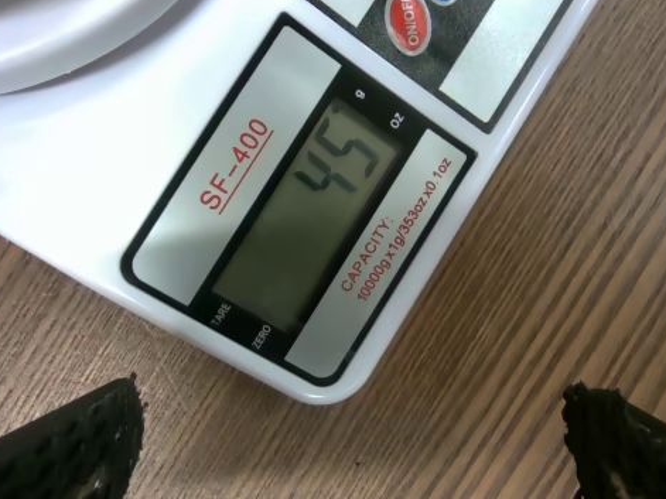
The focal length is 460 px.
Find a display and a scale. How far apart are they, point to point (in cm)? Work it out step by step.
Display: pixel (269, 282), depth ≈ 10.5 cm
Scale: pixel (241, 174), depth ≈ 10.1 cm
Offset across the image ≈ 2.5 cm
Depth offset = 10.5 - 10.1 = 0.4 cm
Straight-line distance = sqrt(offset across the image^2 + depth offset^2) = sqrt(2.5^2 + 0.4^2) = 2.5 cm
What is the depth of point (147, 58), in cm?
9.6
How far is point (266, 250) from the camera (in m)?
0.10
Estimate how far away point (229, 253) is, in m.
0.10
